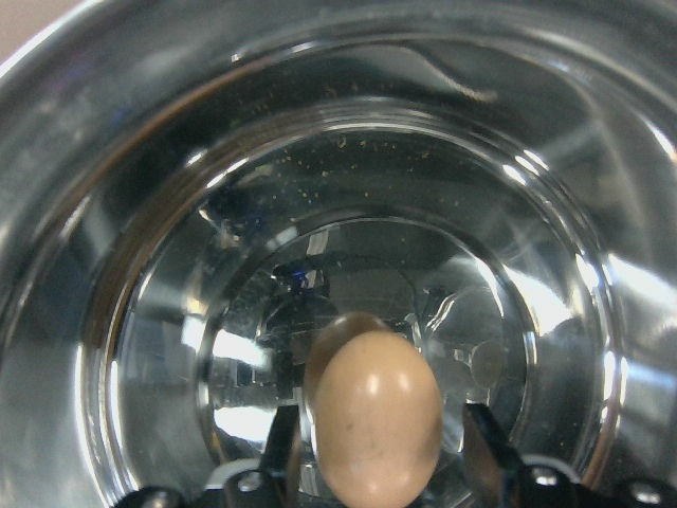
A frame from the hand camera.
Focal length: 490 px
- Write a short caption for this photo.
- A robot gripper works above a shiny, rounded metallic-looking container.
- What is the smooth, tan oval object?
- An egg
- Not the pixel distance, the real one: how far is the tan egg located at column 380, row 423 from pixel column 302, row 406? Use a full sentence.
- The estimated distance from pixel column 302, row 406 to the tan egg located at column 380, row 423 is 4 cm.
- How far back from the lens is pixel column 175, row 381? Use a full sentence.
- The range from the camera to pixel column 175, row 381 is 18 cm.
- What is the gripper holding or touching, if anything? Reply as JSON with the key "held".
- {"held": "egg"}
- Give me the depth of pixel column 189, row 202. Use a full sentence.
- Pixel column 189, row 202 has a depth from the camera of 17 cm.
